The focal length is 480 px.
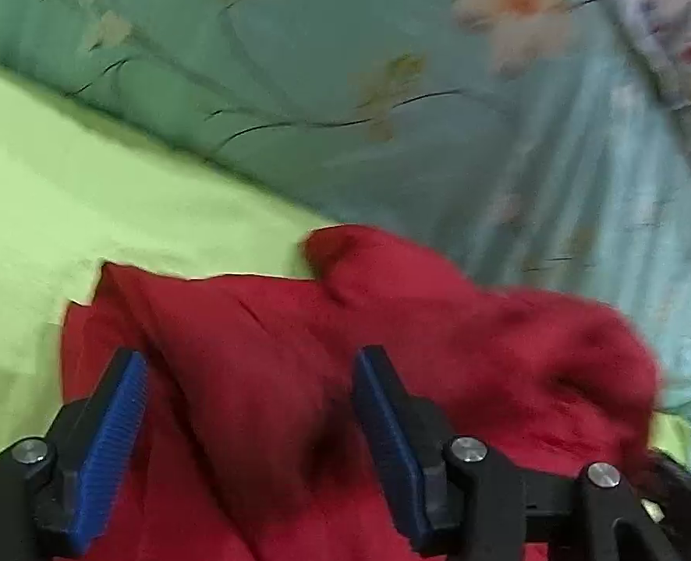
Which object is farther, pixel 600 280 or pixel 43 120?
pixel 600 280

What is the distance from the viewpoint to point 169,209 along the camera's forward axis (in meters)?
0.284

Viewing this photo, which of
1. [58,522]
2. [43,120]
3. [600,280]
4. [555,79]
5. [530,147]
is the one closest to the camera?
[58,522]

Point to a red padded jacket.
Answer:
[273,394]

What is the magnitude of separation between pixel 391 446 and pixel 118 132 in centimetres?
28.4

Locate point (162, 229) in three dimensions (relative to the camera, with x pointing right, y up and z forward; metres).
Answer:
(-0.109, 0.030, 0.273)

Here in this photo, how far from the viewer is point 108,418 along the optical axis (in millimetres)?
84

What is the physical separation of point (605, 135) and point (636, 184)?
10.1 centimetres

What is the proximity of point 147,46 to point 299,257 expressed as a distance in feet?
0.573

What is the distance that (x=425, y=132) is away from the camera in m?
0.329

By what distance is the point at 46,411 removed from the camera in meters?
0.185

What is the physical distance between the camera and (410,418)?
0.304 ft

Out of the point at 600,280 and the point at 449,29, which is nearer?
the point at 449,29

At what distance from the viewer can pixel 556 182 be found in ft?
1.268

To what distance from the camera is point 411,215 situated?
387 mm

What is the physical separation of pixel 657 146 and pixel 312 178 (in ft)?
1.247

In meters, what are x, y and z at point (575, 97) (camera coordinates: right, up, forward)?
(0.188, 0.135, 0.330)

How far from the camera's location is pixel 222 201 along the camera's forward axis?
1.030 feet
